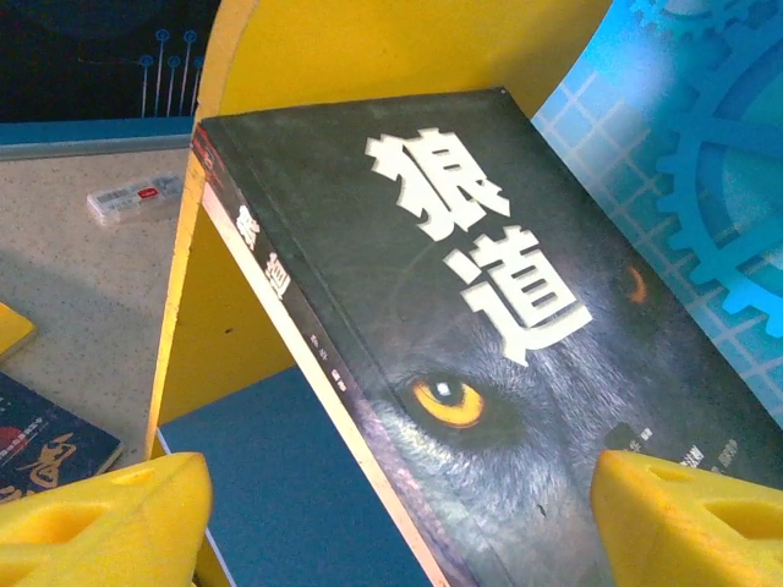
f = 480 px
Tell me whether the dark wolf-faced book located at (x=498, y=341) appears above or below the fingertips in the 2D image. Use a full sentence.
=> The dark wolf-faced book located at (x=498, y=341) appears above the fingertips in the 2D image.
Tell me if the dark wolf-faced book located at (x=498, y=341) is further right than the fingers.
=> yes
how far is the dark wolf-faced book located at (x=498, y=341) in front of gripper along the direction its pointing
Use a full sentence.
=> The fingertips would come level with the dark wolf-faced book located at (x=498, y=341) after a forward move of 5.6 cm.
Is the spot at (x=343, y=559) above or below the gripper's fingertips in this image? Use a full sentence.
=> The spot at (x=343, y=559) appears below the gripper's fingertips in the image.
